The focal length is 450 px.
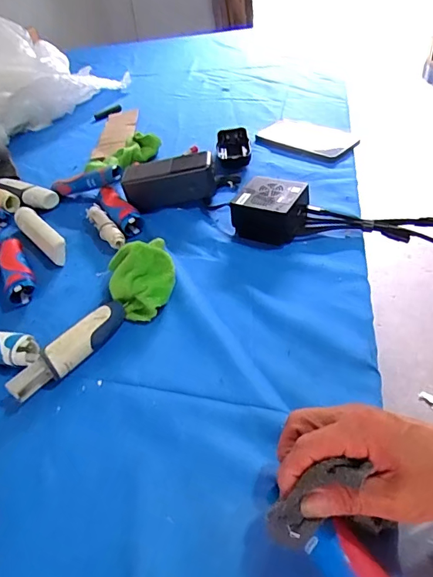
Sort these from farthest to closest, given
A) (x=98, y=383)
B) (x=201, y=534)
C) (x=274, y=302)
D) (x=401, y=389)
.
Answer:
(x=401, y=389)
(x=274, y=302)
(x=98, y=383)
(x=201, y=534)

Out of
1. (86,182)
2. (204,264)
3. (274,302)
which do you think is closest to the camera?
(274,302)

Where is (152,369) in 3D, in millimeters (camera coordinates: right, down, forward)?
(-62, 79, 435)

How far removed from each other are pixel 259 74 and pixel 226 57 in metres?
0.155

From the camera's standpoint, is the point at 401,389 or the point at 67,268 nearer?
the point at 67,268

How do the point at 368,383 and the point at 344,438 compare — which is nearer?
the point at 344,438

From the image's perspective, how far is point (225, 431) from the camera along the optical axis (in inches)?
14.72

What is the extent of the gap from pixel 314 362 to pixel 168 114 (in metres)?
0.686

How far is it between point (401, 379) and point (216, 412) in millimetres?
861

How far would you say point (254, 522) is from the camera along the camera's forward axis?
31.5 centimetres

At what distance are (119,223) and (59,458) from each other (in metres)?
0.320

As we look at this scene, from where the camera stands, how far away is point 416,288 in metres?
1.280

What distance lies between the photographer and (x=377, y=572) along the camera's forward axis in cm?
27.1

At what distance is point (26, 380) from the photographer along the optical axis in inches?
16.59

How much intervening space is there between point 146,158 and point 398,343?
0.819m

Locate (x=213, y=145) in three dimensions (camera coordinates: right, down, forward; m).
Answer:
(-0.005, -0.234, 0.734)

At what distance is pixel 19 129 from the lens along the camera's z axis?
92.9 centimetres

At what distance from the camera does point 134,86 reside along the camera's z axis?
3.533ft

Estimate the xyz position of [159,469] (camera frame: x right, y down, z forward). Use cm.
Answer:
(-4.5, 14.3, 35.3)

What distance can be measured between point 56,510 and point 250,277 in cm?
29.1

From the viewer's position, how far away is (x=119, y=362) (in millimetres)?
448

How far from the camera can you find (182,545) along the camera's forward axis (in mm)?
315
